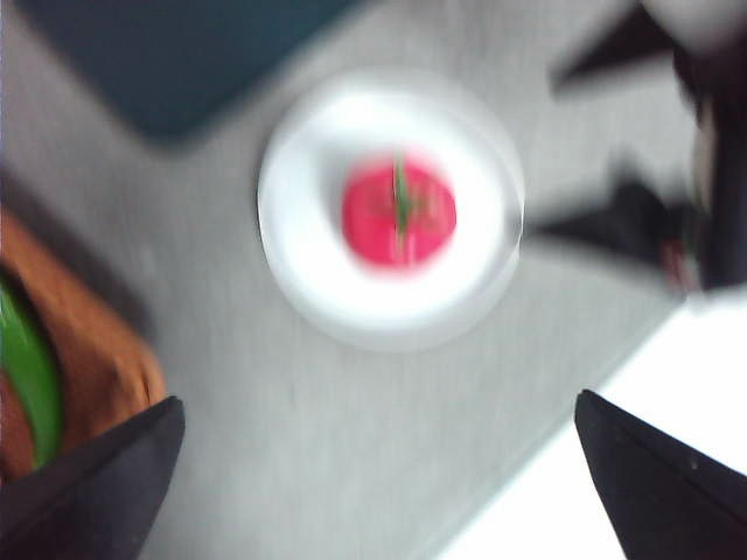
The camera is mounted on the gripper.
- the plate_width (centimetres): 18.7
